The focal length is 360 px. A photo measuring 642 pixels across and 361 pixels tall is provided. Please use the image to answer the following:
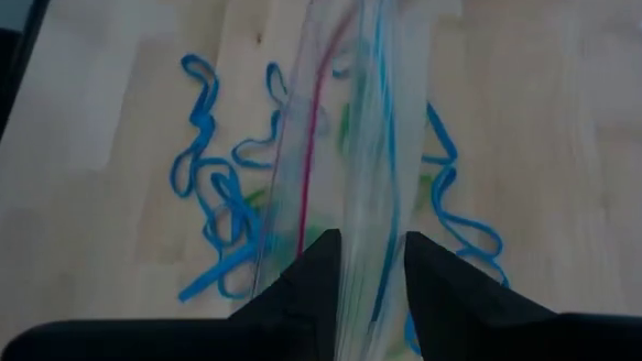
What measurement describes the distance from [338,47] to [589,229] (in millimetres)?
234

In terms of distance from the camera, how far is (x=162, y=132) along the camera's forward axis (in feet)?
1.03

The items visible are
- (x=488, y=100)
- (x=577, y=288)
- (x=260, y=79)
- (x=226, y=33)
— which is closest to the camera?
(x=577, y=288)

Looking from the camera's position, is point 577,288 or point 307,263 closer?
point 307,263

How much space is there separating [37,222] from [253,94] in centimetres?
21.2

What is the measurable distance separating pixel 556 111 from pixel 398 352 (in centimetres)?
20.7

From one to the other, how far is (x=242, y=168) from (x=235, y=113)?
0.05 m

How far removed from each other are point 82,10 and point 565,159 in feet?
1.54

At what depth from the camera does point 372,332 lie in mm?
229

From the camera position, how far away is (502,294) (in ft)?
0.21

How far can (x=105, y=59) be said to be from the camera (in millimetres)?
353

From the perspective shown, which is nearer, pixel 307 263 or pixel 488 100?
pixel 307 263

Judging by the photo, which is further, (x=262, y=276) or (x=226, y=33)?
(x=226, y=33)

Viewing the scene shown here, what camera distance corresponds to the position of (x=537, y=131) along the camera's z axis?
0.835 feet

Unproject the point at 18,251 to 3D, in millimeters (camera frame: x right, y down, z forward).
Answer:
(-250, 59, 303)

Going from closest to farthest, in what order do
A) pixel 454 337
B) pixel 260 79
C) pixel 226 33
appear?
pixel 454 337 < pixel 260 79 < pixel 226 33

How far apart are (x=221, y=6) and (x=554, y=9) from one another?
0.963ft

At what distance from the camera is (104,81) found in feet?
1.13

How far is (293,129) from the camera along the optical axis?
0.956 ft

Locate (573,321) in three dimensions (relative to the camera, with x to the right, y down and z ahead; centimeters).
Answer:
(2.6, 1.5, 3.6)

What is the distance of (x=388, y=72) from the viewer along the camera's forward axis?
0.928 ft

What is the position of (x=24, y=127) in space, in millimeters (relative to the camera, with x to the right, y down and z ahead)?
(-277, -50, 345)

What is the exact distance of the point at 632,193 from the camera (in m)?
0.23
